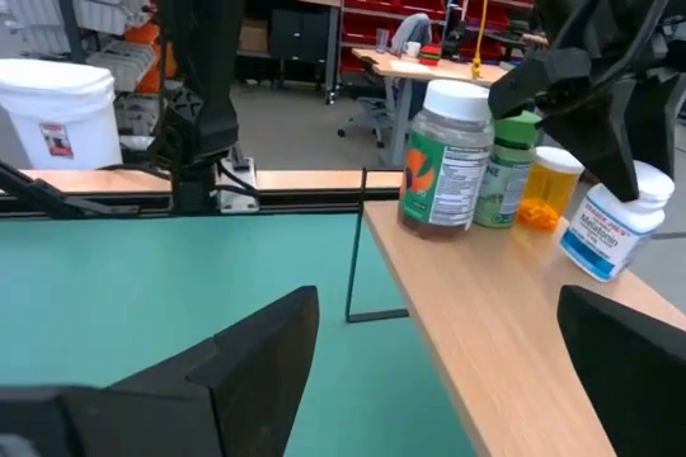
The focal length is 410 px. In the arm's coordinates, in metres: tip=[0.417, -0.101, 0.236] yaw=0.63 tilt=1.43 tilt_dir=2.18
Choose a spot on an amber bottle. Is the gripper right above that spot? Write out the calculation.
Amber bottle: at (545, 191)
Where the gripper would land: below the image
Error right in the image ≈ 0.124 m
Error up in the image ≈ 0.241 m
Image right, in the arm's axes = (cos(yaw), sin(yaw)) = (cos(0.63), sin(0.63)) = (0.808, 0.589)
Image up, in the arm's axes = (-sin(yaw), cos(yaw)) = (-0.589, 0.808)
Move = error right * image right + error up * image up = 0.124 * (0.808, 0.589) + 0.241 * (-0.589, 0.808) = (-0.042, 0.268) m
New position = tip + move = (0.417, -0.101) + (-0.042, 0.268) = (0.375, 0.167) m
Length of the move = sqrt((-0.042)^2 + 0.268^2) = 0.271 m
Lined up (within 0.02 m)? 0.271 >= 0.02, so no
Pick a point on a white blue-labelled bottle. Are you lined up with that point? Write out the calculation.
White blue-labelled bottle: at (612, 226)
Where the gripper would land: below the image
Error right in the image ≈ 0.146 m
Error up in the image ≈ 0.166 m
Image right, in the arm's axes = (cos(yaw), sin(yaw)) = (cos(0.63), sin(0.63)) = (0.808, 0.589)
Image up, in the arm's axes = (-sin(yaw), cos(yaw)) = (-0.589, 0.808)
Move = error right * image right + error up * image up = 0.146 * (0.808, 0.589) + 0.166 * (-0.589, 0.808) = (0.020, 0.220) m
New position = tip + move = (0.417, -0.101) + (0.020, 0.220) = (0.437, 0.119) m
Length of the move = sqrt(0.020^2 + 0.220^2) = 0.221 m
Lined up (within 0.02 m)? 0.221 >= 0.02, so no
